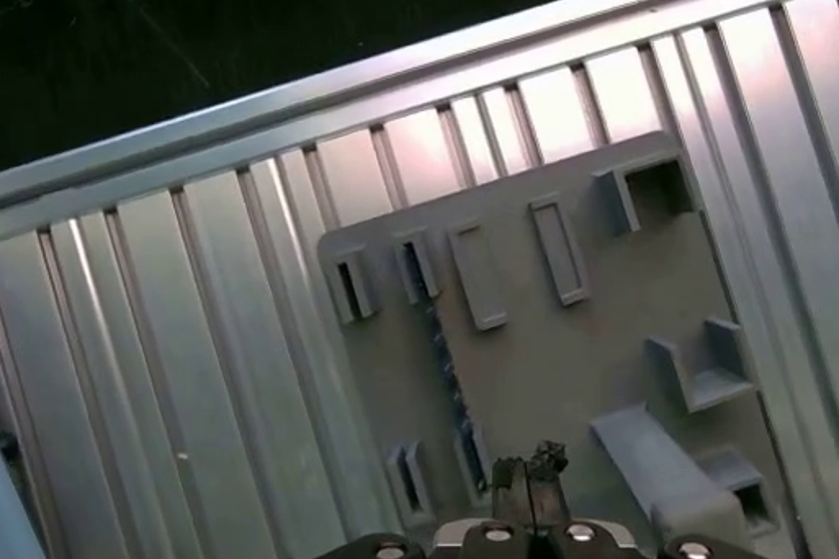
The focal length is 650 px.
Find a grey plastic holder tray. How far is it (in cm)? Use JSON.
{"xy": [569, 275], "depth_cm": 34.8}
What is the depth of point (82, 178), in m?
0.366
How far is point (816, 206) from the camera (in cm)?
36.4
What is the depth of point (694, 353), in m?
0.354
